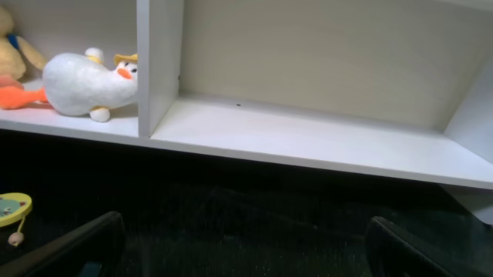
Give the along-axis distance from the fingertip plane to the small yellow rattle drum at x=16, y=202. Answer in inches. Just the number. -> 5.2
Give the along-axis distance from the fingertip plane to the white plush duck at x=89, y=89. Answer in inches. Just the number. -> 8.2
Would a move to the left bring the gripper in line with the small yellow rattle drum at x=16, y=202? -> yes
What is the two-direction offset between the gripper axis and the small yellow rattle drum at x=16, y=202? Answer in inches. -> 10.0 to the left / 4.6 down
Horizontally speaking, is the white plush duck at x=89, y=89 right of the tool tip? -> no
